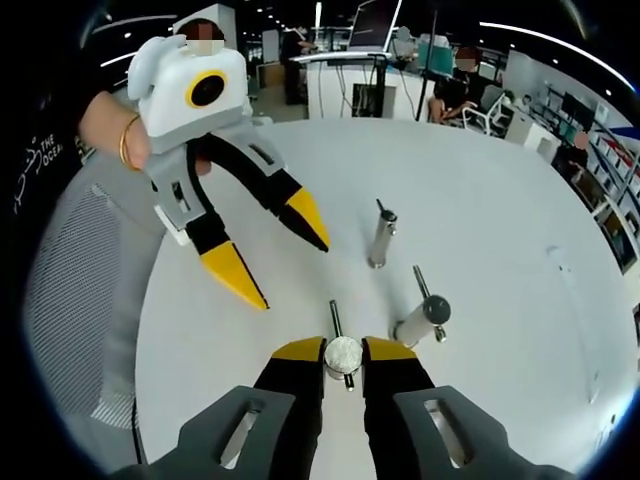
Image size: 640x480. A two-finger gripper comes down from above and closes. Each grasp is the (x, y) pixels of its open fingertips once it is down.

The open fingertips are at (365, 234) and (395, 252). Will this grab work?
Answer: Yes

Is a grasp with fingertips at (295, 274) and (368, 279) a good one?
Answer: No

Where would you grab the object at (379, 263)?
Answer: [[361, 244], [402, 242]]

